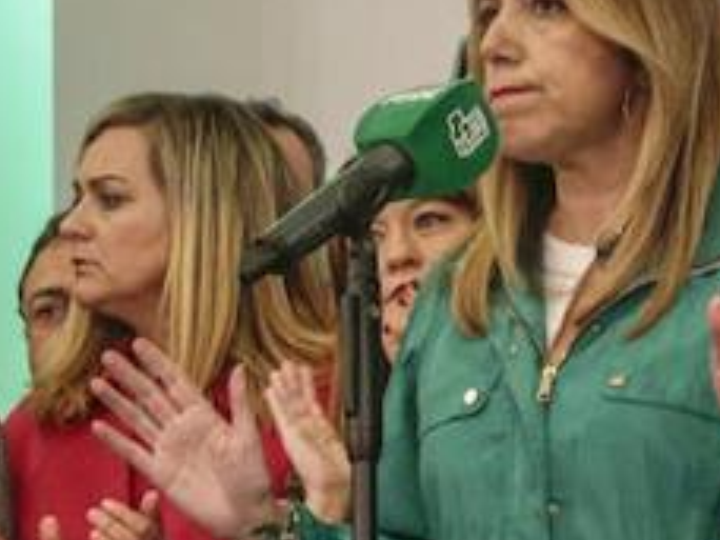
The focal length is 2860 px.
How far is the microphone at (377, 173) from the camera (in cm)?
265.4
